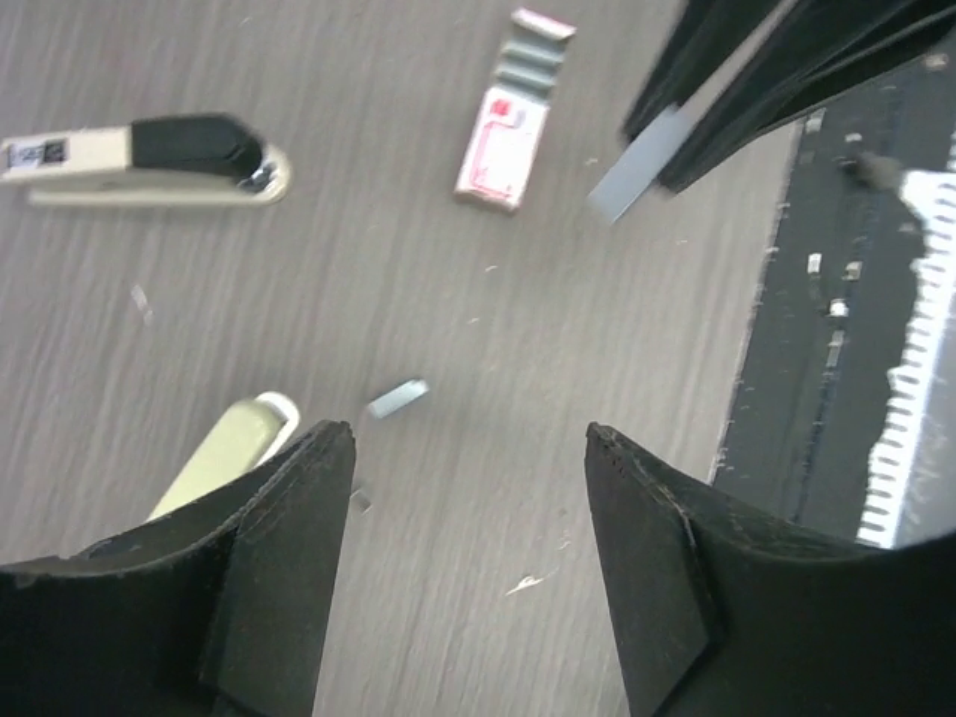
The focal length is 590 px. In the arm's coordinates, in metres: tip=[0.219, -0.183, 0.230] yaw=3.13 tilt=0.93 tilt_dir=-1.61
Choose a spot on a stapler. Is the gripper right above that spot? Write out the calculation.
Stapler: pixel (184, 160)
Spot straight below the gripper: (457, 410)
Offset right in the picture ≈ -0.143 m
Offset up in the picture ≈ 0.130 m
Picture right, in the arm's axes = (cos(yaw), sin(yaw)) = (cos(3.13), sin(3.13)) = (-1.000, 0.012)
Picture up, in the arm's axes = (-sin(yaw), cos(yaw)) = (-0.012, -1.000)
Move = offset right × picture right + offset up × picture up = -0.143 × (-1.000, 0.012) + 0.130 × (-0.012, -1.000) = (0.141, -0.132) m
Target = tip + move = (0.219, -0.183) + (0.141, -0.132) = (0.360, -0.315) m
Distance to move = √(0.141² + (-0.132)²) = 0.193 m
Lined up (within 0.02 m)? 0.193 ≥ 0.02, so no
